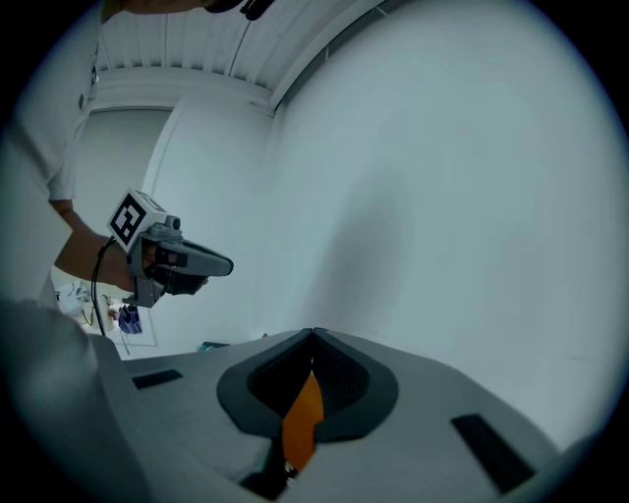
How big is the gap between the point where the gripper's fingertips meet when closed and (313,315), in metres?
0.572

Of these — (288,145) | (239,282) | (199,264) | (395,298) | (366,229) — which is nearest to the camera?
(199,264)

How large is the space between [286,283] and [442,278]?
71.3 centimetres

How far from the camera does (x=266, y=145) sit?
1.278 meters

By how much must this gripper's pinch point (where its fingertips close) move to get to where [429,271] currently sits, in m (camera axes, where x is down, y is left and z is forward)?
(-0.012, -0.279, 0.195)

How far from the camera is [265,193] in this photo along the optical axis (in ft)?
3.901

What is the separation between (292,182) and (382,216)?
656 millimetres

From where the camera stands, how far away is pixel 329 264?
57.8cm

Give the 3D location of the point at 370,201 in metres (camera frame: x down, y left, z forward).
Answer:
(-0.168, -0.175, 0.447)

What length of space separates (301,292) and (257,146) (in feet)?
4.755

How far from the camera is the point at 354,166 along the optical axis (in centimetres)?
49.8

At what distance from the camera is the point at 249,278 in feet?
3.970

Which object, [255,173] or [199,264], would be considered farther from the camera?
[255,173]

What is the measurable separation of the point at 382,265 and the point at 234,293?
3.878 ft

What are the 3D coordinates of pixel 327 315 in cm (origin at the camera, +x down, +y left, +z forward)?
(24.5, -4.8, 56.3)

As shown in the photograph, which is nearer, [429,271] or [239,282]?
[429,271]

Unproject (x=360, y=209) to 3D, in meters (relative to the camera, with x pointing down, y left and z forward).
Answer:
(-0.150, -0.150, 0.477)

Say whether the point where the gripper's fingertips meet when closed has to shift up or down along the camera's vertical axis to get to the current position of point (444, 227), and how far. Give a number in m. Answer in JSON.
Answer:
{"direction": "up", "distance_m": 0.115}

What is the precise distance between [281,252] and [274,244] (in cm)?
12.4

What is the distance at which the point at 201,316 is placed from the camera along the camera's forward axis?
38.79 inches

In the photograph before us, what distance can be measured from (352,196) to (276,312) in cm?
80.0

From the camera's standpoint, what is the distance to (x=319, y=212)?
642 mm

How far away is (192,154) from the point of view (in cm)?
91.7

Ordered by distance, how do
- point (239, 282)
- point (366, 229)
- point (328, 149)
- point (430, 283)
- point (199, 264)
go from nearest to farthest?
point (199, 264)
point (430, 283)
point (366, 229)
point (328, 149)
point (239, 282)

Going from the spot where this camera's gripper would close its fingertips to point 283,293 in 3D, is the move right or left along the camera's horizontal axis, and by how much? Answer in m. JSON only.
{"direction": "left", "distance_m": 0.180}

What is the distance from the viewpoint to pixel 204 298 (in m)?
1.011
